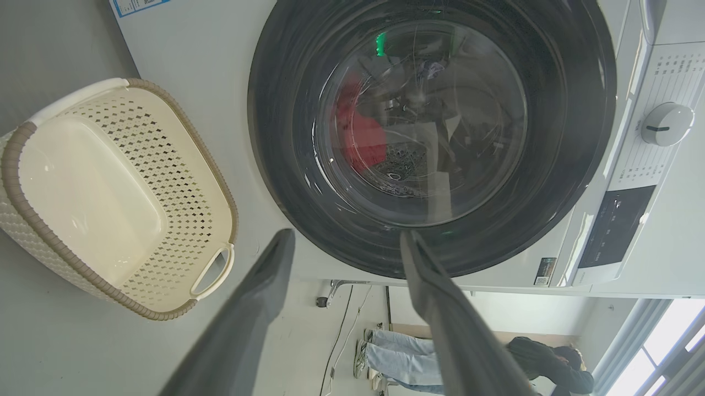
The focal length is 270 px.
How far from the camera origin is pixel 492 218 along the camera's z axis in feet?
1.240

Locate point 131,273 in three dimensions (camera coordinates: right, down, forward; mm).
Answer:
(-314, 111, 371)

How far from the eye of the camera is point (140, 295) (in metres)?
0.345

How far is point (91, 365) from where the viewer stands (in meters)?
0.367

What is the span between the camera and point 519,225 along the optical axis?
357 millimetres

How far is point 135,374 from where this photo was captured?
432 millimetres

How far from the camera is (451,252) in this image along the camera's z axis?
39.8 cm

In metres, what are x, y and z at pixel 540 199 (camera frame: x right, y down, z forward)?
(0.236, 0.006, 0.337)

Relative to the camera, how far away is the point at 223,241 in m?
0.414

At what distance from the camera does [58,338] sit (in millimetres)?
329

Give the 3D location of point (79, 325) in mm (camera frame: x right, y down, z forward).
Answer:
(-385, 183, 357)

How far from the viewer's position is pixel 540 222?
34.1cm
